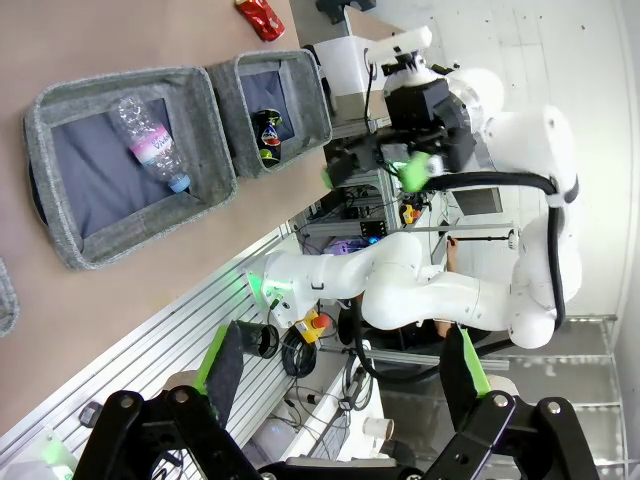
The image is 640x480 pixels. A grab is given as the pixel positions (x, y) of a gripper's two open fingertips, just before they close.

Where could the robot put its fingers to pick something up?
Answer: [[116, 142], [157, 112]]

